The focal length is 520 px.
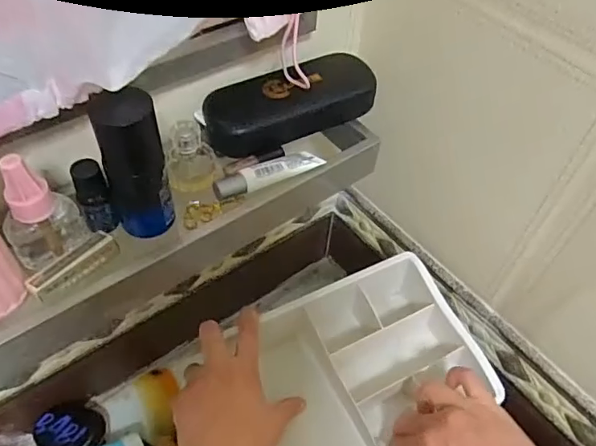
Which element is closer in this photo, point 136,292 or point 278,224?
point 136,292

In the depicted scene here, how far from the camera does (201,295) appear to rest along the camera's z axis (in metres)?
0.77

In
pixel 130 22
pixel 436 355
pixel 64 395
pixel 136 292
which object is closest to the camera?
pixel 130 22

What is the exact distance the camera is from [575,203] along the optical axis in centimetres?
43.6

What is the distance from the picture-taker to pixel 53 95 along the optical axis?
0.32 meters

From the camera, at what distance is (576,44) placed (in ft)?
1.23

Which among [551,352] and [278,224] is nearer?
[551,352]

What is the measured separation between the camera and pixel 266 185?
0.43 m

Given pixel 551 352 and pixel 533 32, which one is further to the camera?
pixel 551 352

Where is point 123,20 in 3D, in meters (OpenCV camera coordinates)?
(-0.104, -0.121, 0.307)

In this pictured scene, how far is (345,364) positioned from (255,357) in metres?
0.13

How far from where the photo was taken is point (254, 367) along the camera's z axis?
1.489 feet

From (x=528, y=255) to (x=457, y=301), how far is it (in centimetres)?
14.2

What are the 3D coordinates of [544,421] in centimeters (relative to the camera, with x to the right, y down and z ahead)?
(28.6, 23.1, 59.9)

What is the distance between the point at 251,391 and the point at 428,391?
15.0 centimetres

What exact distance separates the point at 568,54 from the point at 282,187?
0.786ft

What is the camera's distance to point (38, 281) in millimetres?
354

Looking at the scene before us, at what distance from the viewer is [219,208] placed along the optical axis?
0.42 m

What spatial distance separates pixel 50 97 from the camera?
1.051 feet

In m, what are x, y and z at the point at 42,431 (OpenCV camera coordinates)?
(-0.309, 0.252, 0.623)

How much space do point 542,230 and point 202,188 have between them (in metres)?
0.31

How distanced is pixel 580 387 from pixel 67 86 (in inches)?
21.24

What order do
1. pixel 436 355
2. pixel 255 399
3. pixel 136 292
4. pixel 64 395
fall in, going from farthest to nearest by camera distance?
pixel 64 395
pixel 136 292
pixel 436 355
pixel 255 399
